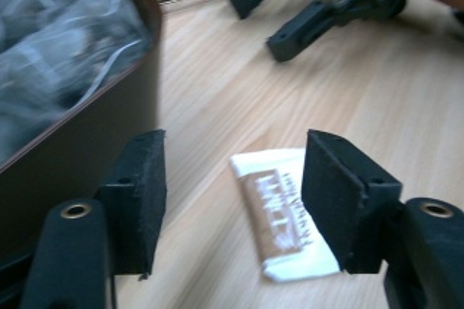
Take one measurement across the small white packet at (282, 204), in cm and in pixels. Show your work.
Real size ≈ 6.7 cm
Opposite edges: (267, 152), (303, 277)
Apparent size = √((303 - 267)² + (277 - 152)²) = 130 px
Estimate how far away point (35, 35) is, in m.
0.12
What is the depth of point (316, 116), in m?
0.20
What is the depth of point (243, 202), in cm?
16.0
